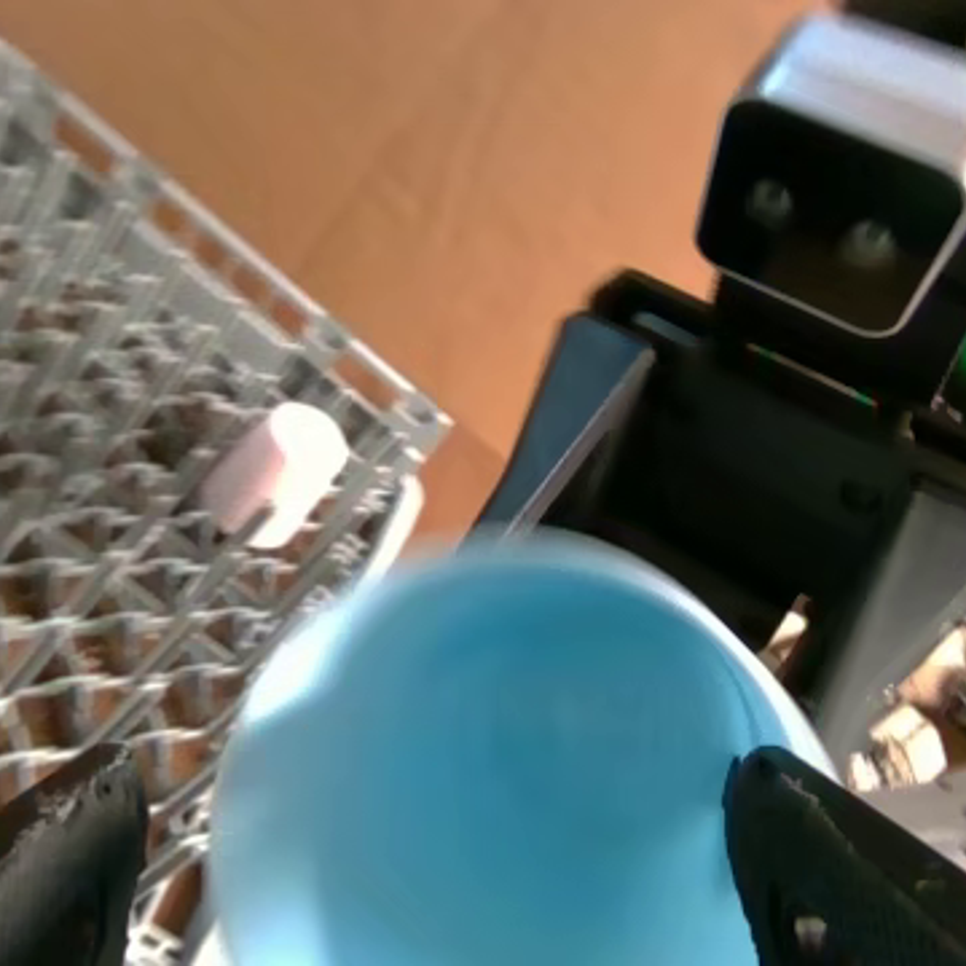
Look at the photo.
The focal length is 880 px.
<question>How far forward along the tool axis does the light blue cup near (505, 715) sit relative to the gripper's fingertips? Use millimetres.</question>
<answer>Counting only the direction the gripper points, the light blue cup near (505, 715) is ahead of the jaw tips by 16 millimetres.</answer>
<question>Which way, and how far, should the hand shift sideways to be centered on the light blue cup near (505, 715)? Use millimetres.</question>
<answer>Compared with the fingertips, the light blue cup near (505, 715) sits off to the side by 9 millimetres right.</answer>
